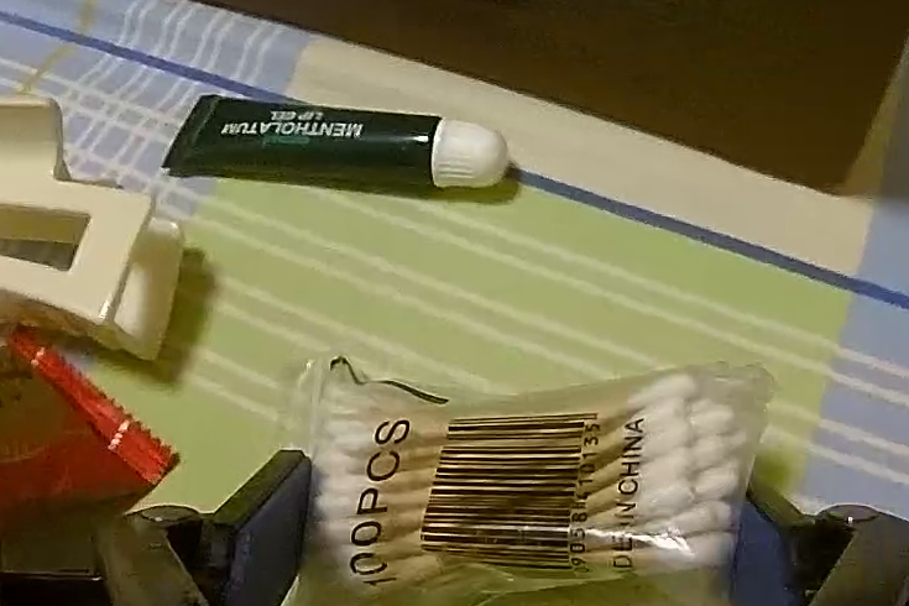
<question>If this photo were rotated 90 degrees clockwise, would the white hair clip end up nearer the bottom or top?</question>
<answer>top</answer>
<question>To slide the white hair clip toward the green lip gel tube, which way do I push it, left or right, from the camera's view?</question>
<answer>right</answer>
